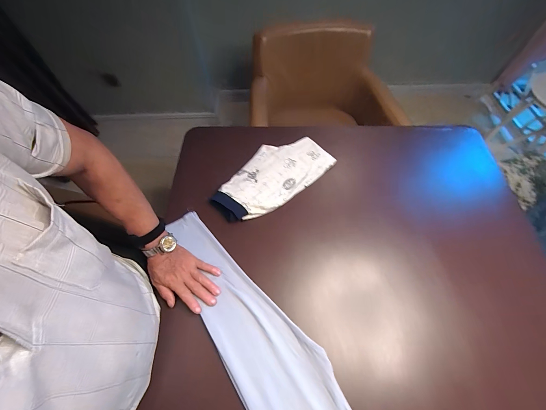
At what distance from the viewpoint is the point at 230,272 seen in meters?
0.57

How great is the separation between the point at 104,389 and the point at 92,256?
161 mm

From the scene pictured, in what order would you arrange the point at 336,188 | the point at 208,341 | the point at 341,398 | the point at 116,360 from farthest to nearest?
the point at 336,188, the point at 208,341, the point at 341,398, the point at 116,360

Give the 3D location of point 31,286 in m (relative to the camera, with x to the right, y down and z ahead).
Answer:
(-0.211, 0.071, 0.212)

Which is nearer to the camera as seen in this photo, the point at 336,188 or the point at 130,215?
the point at 130,215

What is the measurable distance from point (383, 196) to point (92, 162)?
101.7cm

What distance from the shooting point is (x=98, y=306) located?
28.6 centimetres

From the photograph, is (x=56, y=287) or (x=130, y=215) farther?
(x=130, y=215)

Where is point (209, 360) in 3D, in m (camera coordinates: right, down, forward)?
(-0.162, 0.397, 0.617)

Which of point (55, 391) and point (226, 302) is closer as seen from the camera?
point (55, 391)

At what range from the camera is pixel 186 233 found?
2.072 feet

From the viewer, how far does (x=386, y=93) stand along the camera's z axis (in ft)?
4.03

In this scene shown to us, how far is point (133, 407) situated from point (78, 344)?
0.24 m

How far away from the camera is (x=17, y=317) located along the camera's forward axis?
0.642 ft

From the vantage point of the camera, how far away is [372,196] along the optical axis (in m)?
1.07

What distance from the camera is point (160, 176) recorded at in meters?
1.87

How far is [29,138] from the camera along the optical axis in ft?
0.92

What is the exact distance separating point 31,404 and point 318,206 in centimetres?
107.0

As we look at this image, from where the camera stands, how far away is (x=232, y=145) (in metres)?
0.87

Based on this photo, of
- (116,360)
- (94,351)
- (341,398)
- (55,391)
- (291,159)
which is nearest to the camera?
(55,391)

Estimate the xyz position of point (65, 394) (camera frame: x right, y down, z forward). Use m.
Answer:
(-0.203, 0.185, 0.236)

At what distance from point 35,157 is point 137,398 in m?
0.40

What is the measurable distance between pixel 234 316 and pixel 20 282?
1.269ft
